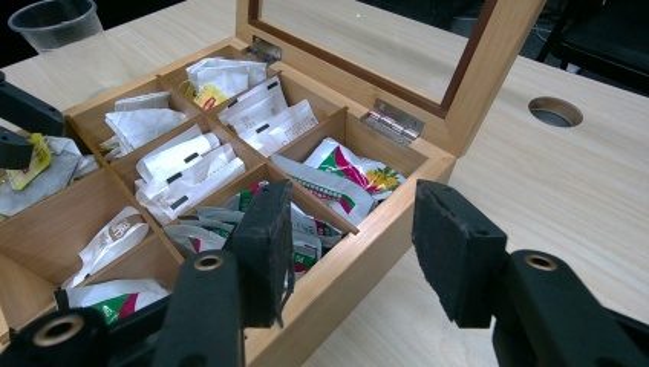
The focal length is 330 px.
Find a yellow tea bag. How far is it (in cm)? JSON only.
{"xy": [20, 176], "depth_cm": 21.0}
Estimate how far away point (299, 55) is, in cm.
25.8
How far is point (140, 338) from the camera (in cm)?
6.2
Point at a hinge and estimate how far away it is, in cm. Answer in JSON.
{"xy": [400, 126], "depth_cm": 21.5}
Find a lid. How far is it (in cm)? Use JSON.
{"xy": [414, 66], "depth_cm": 22.3}
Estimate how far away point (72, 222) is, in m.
0.20
